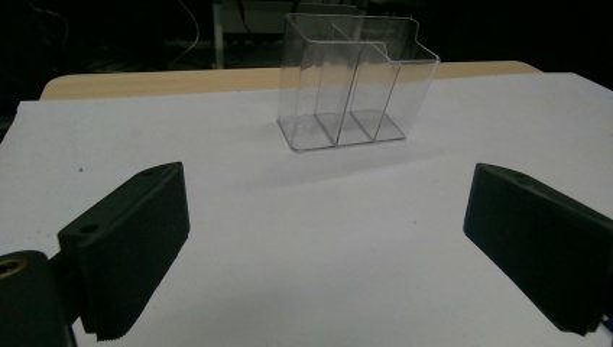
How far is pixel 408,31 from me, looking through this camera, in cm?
30.2 centimetres.

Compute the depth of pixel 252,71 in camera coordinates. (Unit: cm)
44.2 centimetres.

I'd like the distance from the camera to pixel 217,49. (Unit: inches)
59.5 inches.

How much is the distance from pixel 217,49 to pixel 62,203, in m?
1.460 metres.

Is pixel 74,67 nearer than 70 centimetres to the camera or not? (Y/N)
N.

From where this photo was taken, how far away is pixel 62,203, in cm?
21.4 centimetres.

